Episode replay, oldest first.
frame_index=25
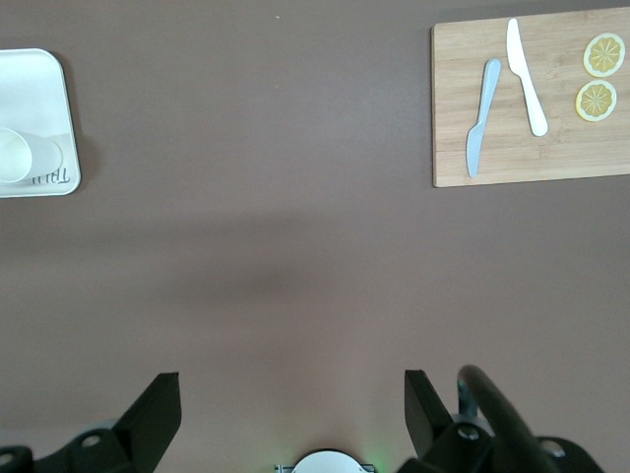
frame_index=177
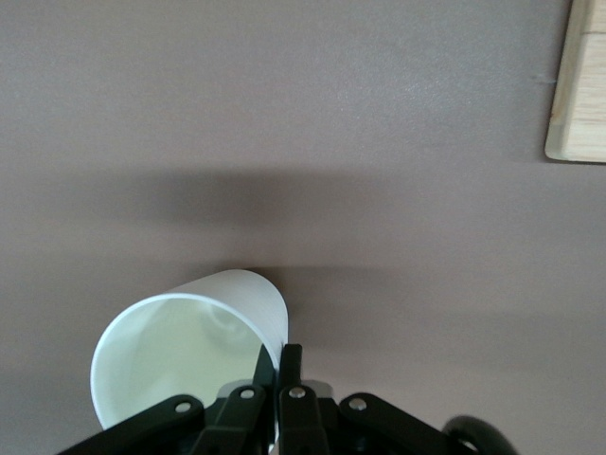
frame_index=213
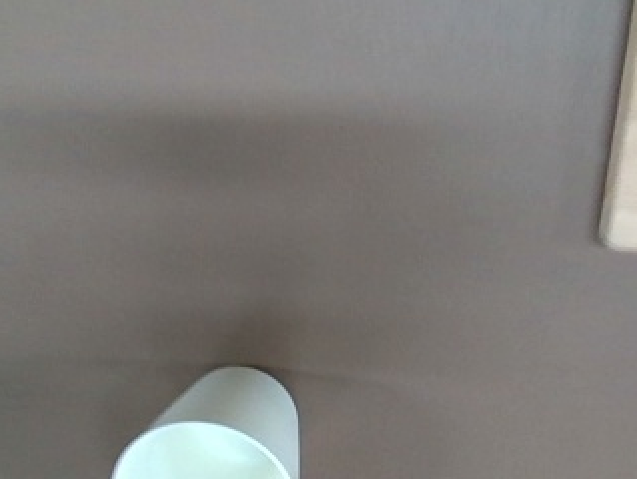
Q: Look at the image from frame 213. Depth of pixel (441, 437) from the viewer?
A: 37.1 centimeters or so.
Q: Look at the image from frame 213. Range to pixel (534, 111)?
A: I'd estimate 33.2 centimeters.
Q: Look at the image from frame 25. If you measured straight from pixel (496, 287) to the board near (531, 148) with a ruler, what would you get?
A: It comes to 23.1 centimeters.
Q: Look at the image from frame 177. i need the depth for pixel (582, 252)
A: Somewhere near 19.6 centimeters.
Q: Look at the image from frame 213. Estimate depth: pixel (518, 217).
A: Around 34.3 centimeters.
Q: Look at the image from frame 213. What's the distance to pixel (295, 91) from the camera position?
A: Somewhere near 34.0 centimeters.
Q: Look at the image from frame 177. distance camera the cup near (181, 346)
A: Estimated at 19.1 centimeters.
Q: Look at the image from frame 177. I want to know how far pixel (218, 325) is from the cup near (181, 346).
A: They're about 3.0 centimeters apart.
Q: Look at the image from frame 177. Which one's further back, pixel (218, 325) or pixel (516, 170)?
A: Pixel (218, 325), by depth.
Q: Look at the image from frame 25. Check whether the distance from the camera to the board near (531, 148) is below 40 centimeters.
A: No
